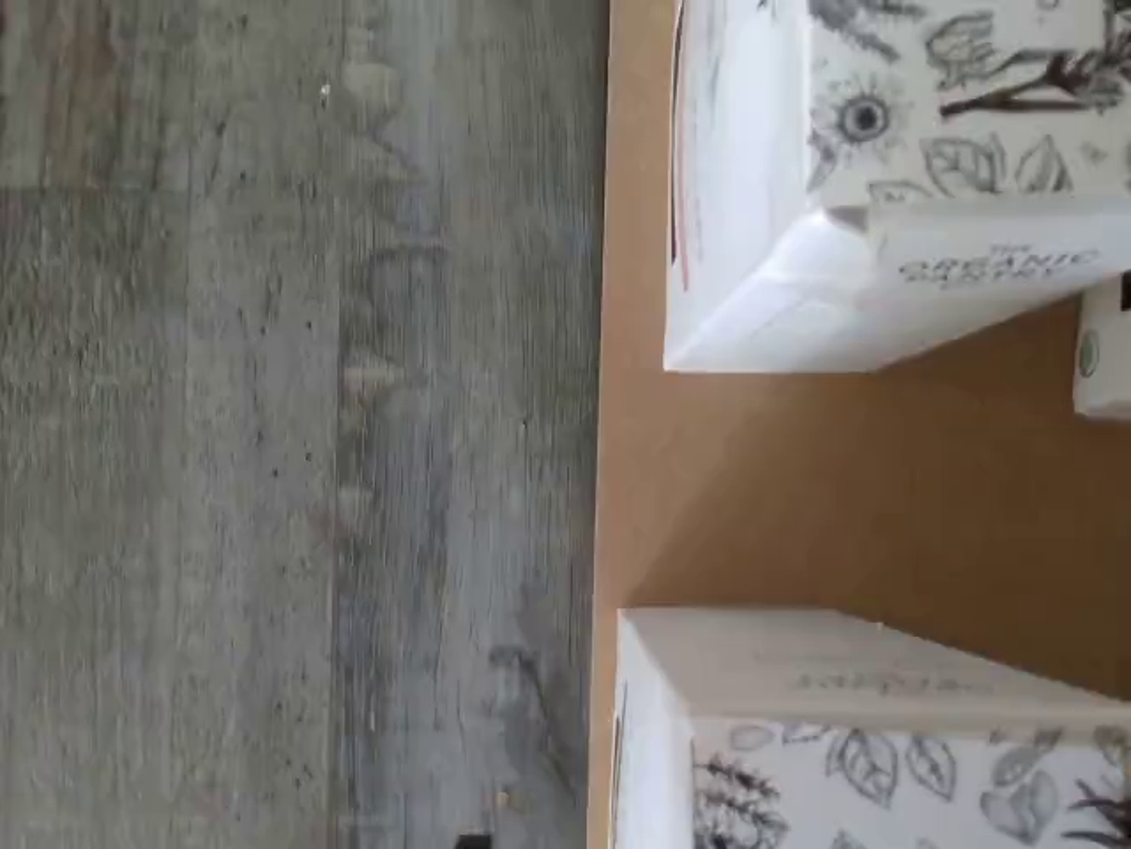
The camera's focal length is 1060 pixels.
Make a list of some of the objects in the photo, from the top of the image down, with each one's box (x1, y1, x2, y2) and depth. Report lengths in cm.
- white printed box: [664, 0, 1131, 371]; 14.5 cm
- brown cardboard sheet: [588, 0, 1131, 849]; 32.7 cm
- white printed box: [611, 608, 1131, 849]; 13.9 cm

